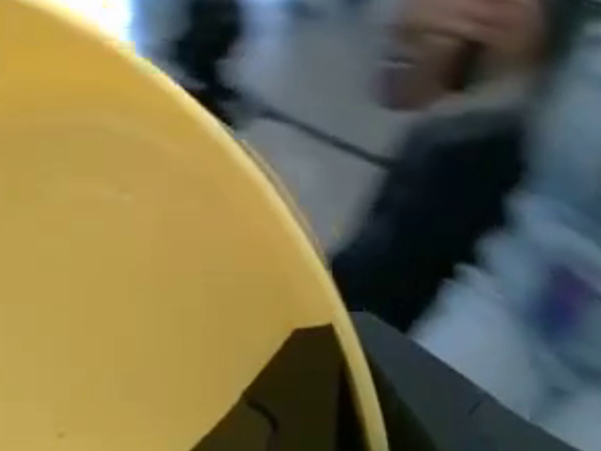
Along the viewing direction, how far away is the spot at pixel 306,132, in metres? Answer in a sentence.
From where the picture was taken, the spot at pixel 306,132 is about 2.671 m away.
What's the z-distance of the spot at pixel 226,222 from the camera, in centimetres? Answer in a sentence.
The range from the camera to the spot at pixel 226,222 is 11.9 cm.
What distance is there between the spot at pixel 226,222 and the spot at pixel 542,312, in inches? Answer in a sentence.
The distance of the spot at pixel 226,222 from the spot at pixel 542,312 is about 24.4 in.
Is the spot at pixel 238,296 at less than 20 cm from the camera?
Yep.
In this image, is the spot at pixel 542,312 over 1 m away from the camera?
Nope.
